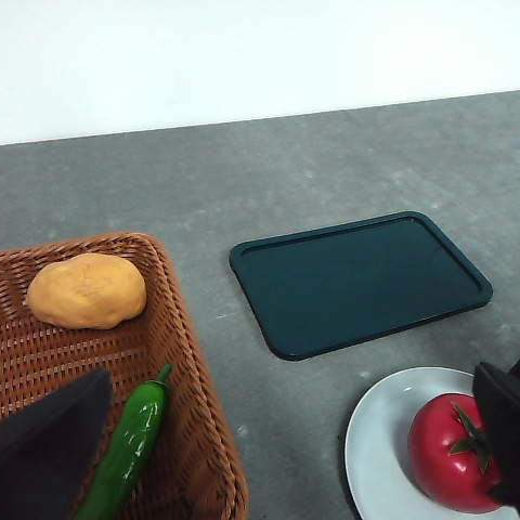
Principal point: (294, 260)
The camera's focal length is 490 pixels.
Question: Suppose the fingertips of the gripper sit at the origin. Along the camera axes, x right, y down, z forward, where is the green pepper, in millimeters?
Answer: (-114, 96, 224)

